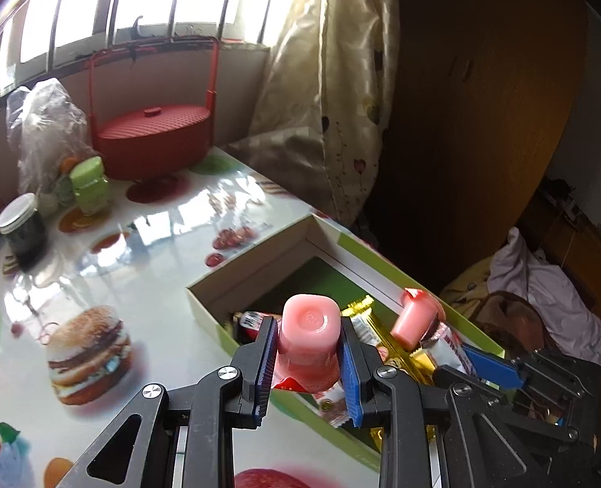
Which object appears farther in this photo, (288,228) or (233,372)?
(288,228)

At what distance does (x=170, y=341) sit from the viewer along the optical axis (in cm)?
16.8

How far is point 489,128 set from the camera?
0.577 m

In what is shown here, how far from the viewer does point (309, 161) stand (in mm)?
606

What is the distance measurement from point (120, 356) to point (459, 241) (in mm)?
983

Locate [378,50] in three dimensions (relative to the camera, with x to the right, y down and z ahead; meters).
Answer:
(0.191, -0.487, 0.475)

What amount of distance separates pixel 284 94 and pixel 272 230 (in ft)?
1.716

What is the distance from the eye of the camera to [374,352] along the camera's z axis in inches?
3.52

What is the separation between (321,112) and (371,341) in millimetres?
541

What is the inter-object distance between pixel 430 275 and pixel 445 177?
0.404 m

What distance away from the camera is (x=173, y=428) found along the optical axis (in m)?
0.059

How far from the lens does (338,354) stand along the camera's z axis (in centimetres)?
9.9

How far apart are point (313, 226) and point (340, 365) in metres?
0.180

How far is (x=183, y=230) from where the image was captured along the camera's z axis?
10.28 inches

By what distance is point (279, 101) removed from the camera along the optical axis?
24.65 inches

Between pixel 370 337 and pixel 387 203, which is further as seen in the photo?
pixel 387 203

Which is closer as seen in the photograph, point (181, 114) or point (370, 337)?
point (370, 337)

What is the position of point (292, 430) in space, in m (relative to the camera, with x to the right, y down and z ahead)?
(-0.006, 0.125, 0.137)

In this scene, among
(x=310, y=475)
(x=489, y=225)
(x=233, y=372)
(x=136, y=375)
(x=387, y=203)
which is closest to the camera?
(x=233, y=372)

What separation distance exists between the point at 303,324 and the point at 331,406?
0.083 meters

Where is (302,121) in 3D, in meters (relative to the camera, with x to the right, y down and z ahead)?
(0.005, -0.332, 0.632)

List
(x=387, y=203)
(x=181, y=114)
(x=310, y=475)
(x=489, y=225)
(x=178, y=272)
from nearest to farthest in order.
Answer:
(x=310, y=475) < (x=178, y=272) < (x=181, y=114) < (x=489, y=225) < (x=387, y=203)

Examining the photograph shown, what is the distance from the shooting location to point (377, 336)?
17.7 cm
